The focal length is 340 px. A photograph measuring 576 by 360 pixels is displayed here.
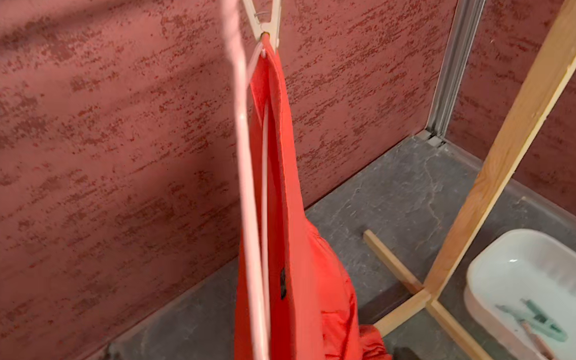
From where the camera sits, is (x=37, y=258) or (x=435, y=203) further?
(x=435, y=203)

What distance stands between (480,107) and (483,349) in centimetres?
45.1

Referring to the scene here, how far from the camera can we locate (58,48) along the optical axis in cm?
28.7

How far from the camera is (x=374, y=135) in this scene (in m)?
0.717

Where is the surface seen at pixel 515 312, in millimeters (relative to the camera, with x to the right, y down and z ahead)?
(334, 183, 543)

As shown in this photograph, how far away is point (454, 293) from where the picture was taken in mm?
571

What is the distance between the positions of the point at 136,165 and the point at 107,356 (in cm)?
33.4

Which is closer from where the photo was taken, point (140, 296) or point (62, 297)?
point (62, 297)

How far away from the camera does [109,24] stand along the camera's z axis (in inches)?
11.88

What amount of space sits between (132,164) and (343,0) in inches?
13.50

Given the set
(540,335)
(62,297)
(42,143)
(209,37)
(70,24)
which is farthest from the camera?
(540,335)

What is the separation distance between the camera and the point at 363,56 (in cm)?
56.0

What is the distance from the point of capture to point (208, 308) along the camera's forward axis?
1.893 feet

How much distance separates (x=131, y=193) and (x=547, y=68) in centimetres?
43.1

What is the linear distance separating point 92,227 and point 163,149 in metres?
0.131

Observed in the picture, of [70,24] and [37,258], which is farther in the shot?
[37,258]

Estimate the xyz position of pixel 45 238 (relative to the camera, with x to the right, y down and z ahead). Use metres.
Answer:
(-0.289, 0.066, 0.384)

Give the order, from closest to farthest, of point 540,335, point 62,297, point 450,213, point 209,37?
point 209,37 → point 62,297 → point 540,335 → point 450,213

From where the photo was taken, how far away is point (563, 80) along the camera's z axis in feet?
0.880

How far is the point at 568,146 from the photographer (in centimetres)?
65.5

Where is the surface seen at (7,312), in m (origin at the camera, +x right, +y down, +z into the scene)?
(-0.358, 0.158, 0.407)

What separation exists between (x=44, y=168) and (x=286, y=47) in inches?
12.37

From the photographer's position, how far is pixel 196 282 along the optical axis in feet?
2.034
